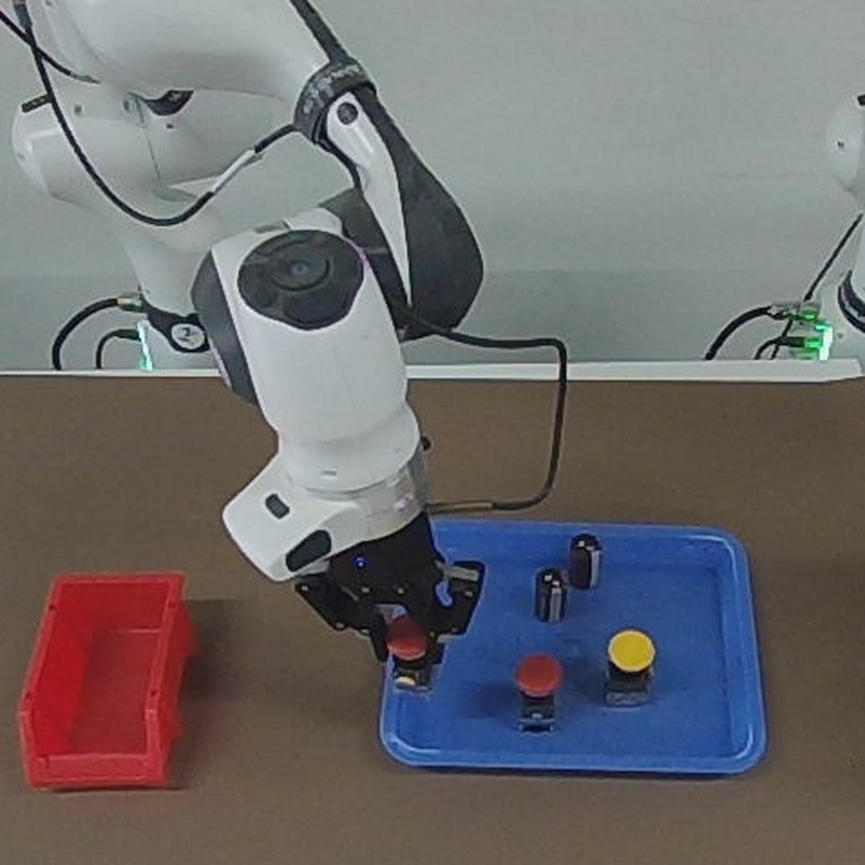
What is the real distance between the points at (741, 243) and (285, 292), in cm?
142.3
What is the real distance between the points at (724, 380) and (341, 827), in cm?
65.4
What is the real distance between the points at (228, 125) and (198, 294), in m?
0.53
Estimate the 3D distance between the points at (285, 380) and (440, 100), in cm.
119.0
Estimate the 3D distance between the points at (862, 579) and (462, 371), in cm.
49.4
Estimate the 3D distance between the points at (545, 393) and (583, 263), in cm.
74.6
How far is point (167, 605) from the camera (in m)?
0.98
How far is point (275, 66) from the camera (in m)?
0.72
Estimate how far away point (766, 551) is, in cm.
110.4
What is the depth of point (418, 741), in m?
0.95
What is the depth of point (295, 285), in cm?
59.4
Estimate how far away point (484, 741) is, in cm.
97.3
